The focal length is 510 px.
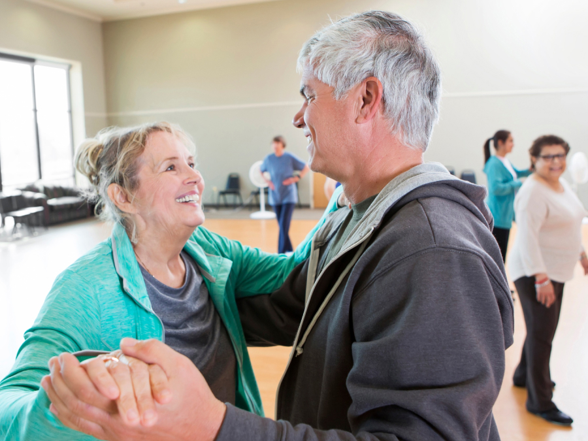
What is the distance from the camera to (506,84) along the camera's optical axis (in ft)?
41.8

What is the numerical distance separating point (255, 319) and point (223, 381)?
24cm

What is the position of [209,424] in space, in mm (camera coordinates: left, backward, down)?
(125, -748, 301)

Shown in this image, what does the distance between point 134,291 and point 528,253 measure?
9.05 feet

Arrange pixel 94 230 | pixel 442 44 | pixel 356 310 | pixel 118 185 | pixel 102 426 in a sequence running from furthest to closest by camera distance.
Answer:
1. pixel 442 44
2. pixel 94 230
3. pixel 118 185
4. pixel 356 310
5. pixel 102 426

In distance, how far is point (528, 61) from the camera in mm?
12535

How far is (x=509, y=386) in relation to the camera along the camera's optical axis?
3776mm

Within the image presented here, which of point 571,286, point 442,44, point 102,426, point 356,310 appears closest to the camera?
point 102,426

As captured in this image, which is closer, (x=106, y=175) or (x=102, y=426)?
(x=102, y=426)

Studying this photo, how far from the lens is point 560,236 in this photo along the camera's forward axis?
11.3 feet

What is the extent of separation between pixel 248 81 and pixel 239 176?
265 cm

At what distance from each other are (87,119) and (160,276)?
47.2 ft

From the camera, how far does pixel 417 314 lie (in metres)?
0.84

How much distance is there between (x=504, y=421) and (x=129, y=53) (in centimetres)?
1474

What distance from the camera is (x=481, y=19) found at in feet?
41.6

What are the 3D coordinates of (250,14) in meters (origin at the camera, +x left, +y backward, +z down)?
(1.20, -14.00, -5.68)

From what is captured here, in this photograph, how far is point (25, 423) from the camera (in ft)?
2.74

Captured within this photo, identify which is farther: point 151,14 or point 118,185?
point 151,14

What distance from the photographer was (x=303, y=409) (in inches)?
47.0

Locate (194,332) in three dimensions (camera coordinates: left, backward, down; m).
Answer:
(0.30, -1.52, 0.34)

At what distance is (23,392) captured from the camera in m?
0.97

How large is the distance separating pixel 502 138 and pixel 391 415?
5485mm

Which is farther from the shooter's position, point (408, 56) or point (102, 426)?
point (408, 56)
